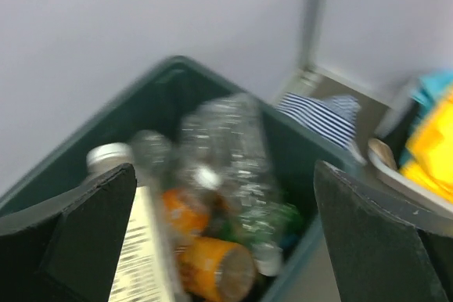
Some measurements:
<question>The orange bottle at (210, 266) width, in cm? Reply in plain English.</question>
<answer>The real-world width of the orange bottle at (210, 266) is close to 8.8 centimeters.</answer>
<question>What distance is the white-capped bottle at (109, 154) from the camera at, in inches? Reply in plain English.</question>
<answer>In this image, the depth of the white-capped bottle at (109, 154) is roughly 12.7 inches.</answer>
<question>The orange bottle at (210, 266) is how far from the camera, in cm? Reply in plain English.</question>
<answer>Seen from the camera, the orange bottle at (210, 266) lies at a depth of 32.3 centimeters.</answer>
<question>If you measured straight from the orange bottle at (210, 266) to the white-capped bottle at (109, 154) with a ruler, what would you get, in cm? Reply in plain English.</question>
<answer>The distance separating the orange bottle at (210, 266) and the white-capped bottle at (109, 154) is roughly 15.9 centimeters.</answer>
